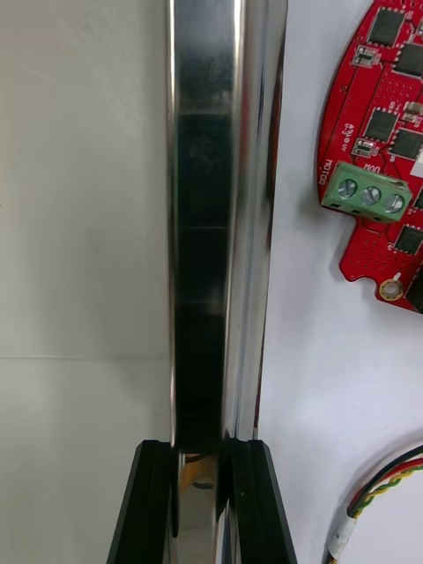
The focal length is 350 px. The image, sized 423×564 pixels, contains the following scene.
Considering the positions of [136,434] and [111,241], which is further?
[136,434]

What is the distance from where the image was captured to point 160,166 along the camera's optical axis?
0.292 ft

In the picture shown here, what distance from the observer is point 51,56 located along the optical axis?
8.2 cm

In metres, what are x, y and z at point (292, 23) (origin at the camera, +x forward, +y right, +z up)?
(0.074, 0.019, 0.056)

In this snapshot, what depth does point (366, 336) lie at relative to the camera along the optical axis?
10.1cm

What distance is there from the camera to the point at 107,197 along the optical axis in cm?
9.3

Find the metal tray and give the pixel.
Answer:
(208, 219)

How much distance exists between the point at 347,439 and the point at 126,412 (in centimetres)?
7.5

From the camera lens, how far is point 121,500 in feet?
0.440

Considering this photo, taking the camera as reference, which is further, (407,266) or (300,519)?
(300,519)

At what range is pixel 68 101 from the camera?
3.35 inches

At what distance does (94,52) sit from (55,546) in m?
0.183

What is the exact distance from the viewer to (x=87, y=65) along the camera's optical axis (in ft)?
0.269

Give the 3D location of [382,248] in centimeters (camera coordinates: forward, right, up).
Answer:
(8.7, 4.5, 0.8)

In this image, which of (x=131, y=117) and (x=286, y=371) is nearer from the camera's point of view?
(x=131, y=117)

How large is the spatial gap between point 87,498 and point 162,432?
0.048 m

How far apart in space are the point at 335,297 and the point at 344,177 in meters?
0.037

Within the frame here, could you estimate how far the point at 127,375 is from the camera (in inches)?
4.44
